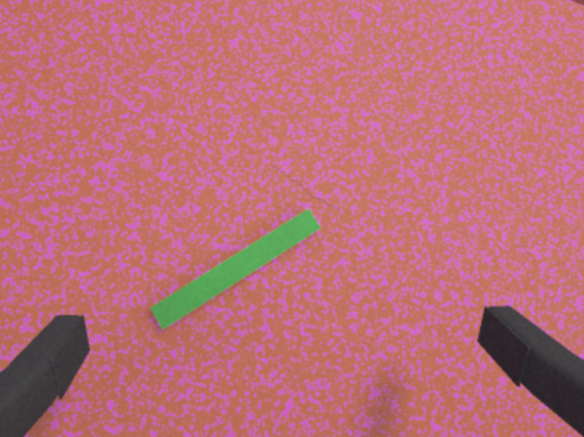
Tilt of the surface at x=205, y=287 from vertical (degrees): 90
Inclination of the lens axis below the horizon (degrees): 78
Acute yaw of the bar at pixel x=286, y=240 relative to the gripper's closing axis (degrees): 31
